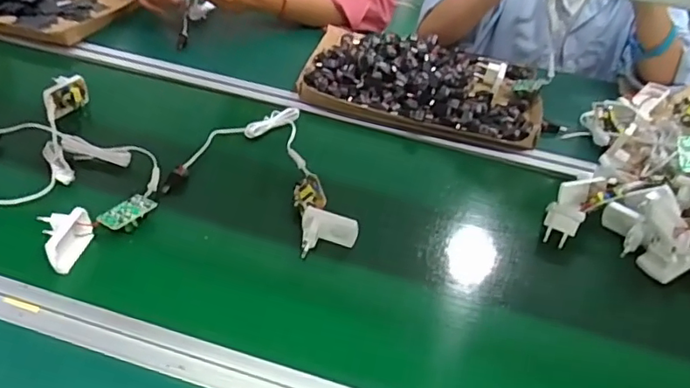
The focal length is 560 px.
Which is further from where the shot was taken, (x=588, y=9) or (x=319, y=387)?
(x=588, y=9)

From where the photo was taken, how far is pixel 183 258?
2.227 ft

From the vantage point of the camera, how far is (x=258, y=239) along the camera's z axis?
722 mm

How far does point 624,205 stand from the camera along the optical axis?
0.69 m

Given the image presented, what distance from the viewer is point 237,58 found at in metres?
1.11

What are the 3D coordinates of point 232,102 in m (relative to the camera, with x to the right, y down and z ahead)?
(-0.249, -0.202, 1.232)

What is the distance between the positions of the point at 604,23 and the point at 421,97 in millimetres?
493

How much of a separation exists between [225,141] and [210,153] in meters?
0.03

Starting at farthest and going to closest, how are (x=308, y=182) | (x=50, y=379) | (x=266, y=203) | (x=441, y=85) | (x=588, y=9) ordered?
(x=588, y=9)
(x=441, y=85)
(x=266, y=203)
(x=308, y=182)
(x=50, y=379)

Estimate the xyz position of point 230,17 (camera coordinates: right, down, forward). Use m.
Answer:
(-0.219, -0.335, 1.058)

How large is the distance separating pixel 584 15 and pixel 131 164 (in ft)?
2.84

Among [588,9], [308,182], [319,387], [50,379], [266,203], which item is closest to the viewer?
[50,379]

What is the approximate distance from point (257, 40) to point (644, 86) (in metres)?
0.71

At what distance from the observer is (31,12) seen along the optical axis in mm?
960

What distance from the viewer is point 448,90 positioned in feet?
2.68

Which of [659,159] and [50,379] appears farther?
[659,159]

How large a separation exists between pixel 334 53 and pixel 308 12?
0.15 metres

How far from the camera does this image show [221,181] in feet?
2.34

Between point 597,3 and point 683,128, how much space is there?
1.357ft

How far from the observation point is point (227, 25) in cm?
106.9

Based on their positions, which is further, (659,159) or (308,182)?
(659,159)

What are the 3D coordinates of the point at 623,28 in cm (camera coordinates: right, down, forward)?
(52.5, -31.2, 104.9)

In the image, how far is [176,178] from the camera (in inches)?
25.80
